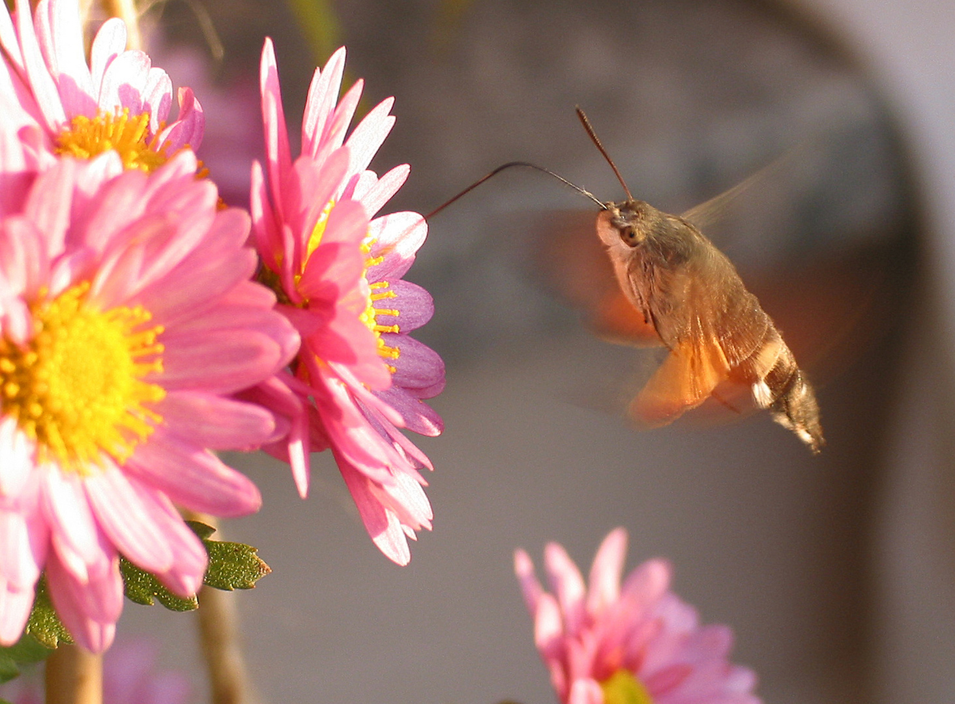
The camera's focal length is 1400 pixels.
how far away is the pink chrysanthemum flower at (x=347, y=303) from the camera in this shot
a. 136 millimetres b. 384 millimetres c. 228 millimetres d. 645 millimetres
a.
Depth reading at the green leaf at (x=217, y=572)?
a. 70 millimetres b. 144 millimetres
b.
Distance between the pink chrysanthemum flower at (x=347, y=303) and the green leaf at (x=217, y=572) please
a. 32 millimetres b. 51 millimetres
a.
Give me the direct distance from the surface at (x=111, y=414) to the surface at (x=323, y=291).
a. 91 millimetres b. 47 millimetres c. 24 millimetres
c.
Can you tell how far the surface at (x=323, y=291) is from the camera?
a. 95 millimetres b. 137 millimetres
b.
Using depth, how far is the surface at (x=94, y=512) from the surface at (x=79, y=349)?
18 millimetres
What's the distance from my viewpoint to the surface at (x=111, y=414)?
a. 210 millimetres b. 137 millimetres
b.
